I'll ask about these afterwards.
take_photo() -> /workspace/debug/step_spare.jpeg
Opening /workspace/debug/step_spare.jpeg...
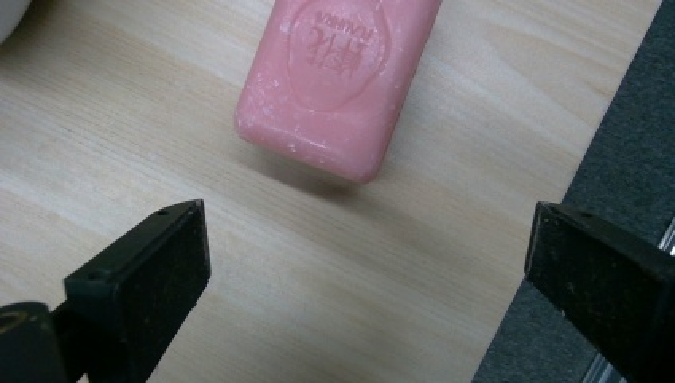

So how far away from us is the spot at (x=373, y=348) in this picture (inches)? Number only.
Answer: 5.7
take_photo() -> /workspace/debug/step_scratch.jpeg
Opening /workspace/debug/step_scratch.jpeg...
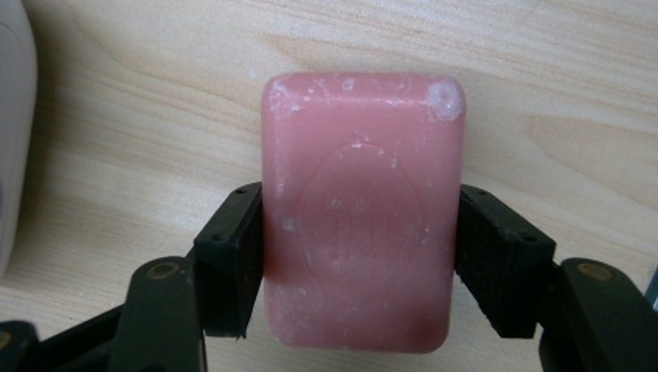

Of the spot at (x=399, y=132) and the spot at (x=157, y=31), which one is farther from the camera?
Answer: spot at (x=157, y=31)
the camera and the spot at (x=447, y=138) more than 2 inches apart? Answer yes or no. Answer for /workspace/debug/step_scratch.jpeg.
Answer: Yes
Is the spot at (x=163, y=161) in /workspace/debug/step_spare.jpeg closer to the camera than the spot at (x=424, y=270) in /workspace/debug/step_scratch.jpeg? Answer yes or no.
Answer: No
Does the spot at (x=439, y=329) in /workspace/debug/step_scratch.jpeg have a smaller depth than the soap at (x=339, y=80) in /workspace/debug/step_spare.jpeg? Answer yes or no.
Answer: Yes
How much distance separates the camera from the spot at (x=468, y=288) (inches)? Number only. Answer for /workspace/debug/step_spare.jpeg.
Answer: 5.7
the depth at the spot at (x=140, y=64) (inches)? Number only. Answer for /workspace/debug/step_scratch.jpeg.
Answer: 4.4
